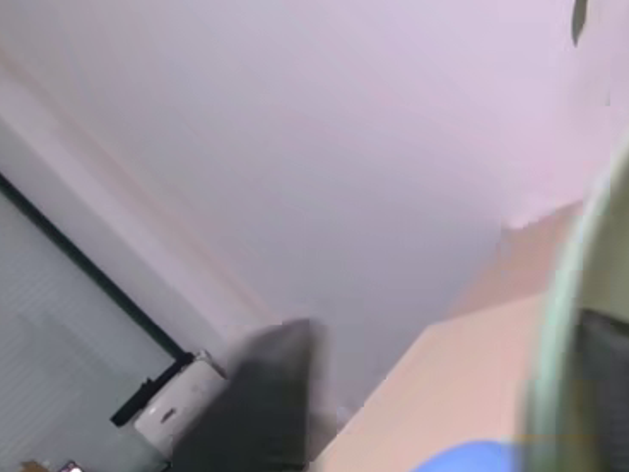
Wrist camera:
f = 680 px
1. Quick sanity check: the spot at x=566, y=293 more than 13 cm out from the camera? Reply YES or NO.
NO
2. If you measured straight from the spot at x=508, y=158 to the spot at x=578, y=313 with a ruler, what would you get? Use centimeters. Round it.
around 79 cm
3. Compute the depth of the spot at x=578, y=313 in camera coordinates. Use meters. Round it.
around 0.10 m
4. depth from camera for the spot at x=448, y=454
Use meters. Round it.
around 0.49 m
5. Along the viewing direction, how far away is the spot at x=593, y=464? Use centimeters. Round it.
around 8 cm
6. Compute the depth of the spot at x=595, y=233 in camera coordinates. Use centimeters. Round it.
around 11 cm
